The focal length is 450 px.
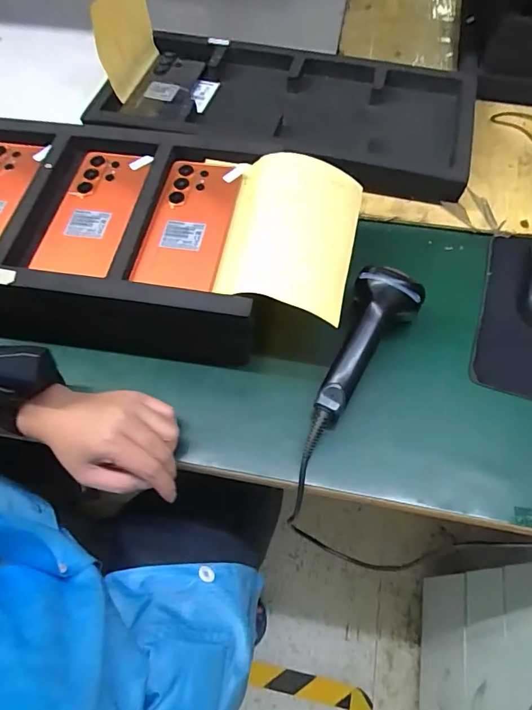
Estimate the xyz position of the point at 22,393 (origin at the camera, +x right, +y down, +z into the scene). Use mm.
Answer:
(-206, 32, 380)

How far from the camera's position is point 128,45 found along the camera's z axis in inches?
25.59

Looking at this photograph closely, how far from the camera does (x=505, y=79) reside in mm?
643

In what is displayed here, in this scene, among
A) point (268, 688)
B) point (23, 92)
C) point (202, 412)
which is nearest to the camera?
point (202, 412)

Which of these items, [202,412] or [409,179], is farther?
[409,179]

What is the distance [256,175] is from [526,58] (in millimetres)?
452

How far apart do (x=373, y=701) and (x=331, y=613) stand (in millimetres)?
176

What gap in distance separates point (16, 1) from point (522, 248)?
119.4cm

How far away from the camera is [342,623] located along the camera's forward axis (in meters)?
1.001

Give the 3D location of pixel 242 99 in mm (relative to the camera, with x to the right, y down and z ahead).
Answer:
(-34, -369, 651)

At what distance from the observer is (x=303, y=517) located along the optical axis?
3.614 feet

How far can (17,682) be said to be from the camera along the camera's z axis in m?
0.229

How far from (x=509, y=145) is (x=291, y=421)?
0.479 m

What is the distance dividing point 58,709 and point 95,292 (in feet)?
0.984

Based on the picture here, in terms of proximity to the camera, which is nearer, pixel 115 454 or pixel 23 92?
pixel 115 454

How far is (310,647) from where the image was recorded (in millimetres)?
979

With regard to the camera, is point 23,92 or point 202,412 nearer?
point 202,412

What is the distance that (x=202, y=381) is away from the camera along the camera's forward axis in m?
0.471

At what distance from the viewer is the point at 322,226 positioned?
48.2 cm

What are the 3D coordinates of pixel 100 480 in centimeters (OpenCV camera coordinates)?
(-14.0, 10.6, 38.1)

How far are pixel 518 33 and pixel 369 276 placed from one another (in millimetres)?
467

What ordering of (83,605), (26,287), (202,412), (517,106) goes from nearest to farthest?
(83,605) < (26,287) < (202,412) < (517,106)

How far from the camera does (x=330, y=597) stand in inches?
39.80
